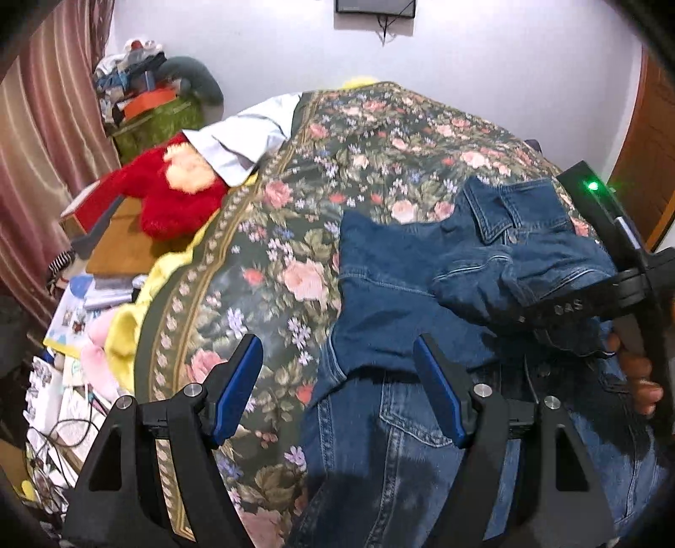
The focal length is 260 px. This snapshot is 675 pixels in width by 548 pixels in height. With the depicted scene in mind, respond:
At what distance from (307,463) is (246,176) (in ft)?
1.484

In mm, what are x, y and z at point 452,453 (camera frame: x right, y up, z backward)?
(92, -144, -153)

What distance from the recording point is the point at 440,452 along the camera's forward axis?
0.157 m

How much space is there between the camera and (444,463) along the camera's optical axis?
148 millimetres

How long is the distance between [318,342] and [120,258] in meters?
0.441

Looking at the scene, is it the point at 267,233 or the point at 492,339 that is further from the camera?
the point at 267,233

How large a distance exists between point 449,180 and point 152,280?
1.501 feet

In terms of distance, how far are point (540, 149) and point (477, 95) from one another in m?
0.529

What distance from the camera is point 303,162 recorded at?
430 mm

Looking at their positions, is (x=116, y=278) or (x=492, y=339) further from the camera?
(x=116, y=278)

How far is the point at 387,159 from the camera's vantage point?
1.331ft

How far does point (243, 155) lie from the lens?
457 millimetres

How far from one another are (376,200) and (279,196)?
14.4cm

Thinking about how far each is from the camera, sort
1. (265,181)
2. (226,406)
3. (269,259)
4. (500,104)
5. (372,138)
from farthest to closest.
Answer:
1. (500,104)
2. (372,138)
3. (265,181)
4. (269,259)
5. (226,406)

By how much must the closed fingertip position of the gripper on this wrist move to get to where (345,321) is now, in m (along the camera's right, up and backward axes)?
(0.008, -0.010, -0.102)

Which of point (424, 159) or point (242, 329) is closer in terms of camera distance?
point (242, 329)

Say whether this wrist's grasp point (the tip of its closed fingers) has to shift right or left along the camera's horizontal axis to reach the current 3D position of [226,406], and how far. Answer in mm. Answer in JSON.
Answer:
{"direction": "left", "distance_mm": 36}

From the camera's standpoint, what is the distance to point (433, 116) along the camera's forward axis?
58.3 centimetres

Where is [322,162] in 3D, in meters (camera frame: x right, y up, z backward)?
(-0.027, 0.201, -0.442)

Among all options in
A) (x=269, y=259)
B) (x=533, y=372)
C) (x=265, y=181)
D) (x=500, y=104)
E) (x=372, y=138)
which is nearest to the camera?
(x=533, y=372)

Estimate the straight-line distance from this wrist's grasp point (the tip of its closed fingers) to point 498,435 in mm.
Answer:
92

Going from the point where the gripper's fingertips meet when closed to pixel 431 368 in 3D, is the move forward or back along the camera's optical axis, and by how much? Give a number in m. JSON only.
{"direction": "back", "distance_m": 0.042}

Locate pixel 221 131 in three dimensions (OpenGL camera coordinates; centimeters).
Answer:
(-25.5, 31.1, -47.0)

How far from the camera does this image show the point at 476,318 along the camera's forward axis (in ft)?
0.727

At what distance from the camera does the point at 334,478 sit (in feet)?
0.523

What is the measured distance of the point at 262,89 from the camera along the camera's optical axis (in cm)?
116.8

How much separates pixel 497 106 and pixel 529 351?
61.43 inches
